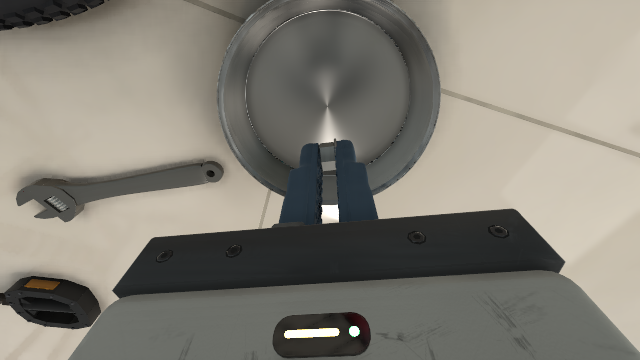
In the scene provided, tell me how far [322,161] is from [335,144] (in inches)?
0.49

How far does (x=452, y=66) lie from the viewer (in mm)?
198

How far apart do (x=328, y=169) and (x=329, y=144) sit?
15 millimetres

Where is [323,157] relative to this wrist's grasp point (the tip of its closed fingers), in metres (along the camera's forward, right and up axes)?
(-0.011, -0.003, -0.002)

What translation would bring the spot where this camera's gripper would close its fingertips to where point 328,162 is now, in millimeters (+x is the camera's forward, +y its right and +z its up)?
(-10, 0, -5)

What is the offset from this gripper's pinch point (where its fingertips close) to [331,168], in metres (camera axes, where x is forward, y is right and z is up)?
(-0.005, 0.002, -0.008)

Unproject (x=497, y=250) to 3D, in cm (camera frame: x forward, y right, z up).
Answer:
(6.3, 4.3, -1.7)

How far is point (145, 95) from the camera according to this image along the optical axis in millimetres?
214

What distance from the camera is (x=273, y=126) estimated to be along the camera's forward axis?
0.214 metres

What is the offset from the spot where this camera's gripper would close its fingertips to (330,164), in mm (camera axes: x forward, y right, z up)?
(-9, 1, -6)

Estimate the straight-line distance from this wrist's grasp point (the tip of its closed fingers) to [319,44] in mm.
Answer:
81

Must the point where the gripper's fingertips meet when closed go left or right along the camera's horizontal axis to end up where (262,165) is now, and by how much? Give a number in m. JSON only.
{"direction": "left", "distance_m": 0.052}

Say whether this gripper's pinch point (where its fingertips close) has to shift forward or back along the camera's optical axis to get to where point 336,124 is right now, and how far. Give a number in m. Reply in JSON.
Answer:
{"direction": "forward", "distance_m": 0.049}

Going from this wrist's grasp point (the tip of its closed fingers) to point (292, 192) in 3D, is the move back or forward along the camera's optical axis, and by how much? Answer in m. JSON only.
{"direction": "back", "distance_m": 0.047}

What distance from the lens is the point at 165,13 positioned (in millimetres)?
182

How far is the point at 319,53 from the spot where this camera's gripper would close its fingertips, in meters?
0.077

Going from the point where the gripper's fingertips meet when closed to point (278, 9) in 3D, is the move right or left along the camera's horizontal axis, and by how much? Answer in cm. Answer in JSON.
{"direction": "left", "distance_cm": 2.9}

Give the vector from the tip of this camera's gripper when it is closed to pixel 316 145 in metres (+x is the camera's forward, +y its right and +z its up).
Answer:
(-0.009, -0.007, 0.005)

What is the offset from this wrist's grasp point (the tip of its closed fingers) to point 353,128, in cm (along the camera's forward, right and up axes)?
(5.1, 2.2, 2.7)
